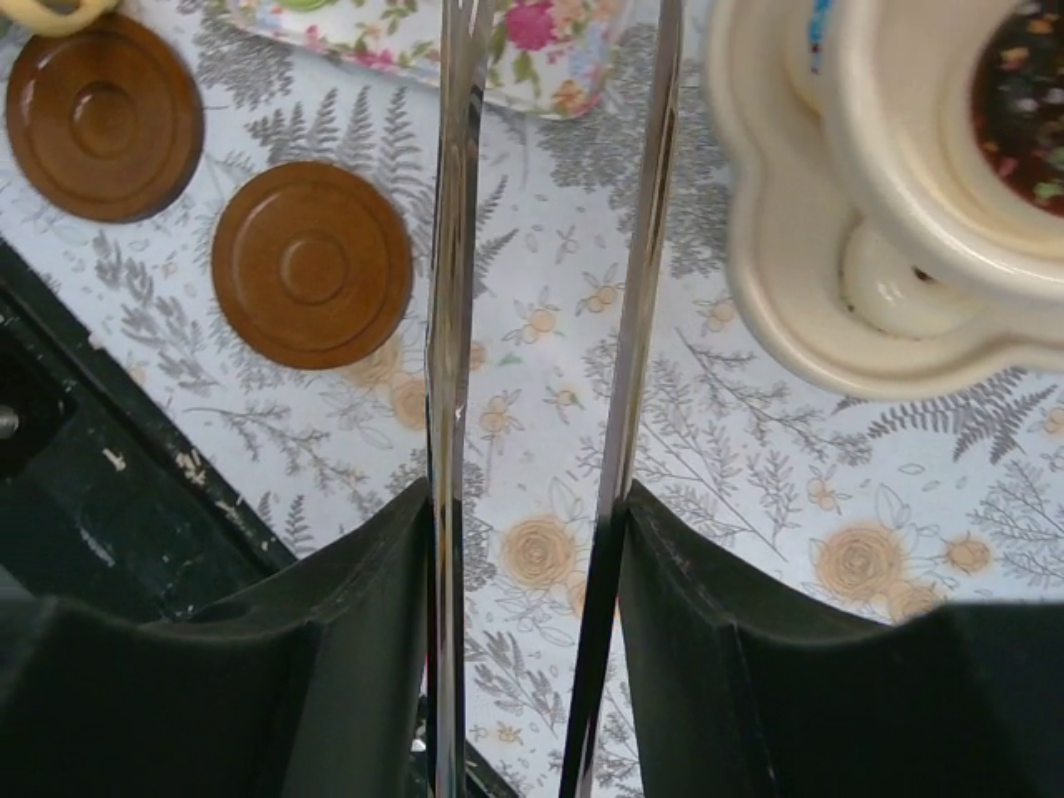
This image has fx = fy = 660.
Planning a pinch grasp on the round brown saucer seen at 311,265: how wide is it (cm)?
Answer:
10.8 cm
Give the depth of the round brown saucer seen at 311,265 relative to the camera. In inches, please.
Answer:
13.7 in
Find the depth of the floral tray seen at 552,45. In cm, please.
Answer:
33.1 cm
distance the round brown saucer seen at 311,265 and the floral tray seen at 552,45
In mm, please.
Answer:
169 mm
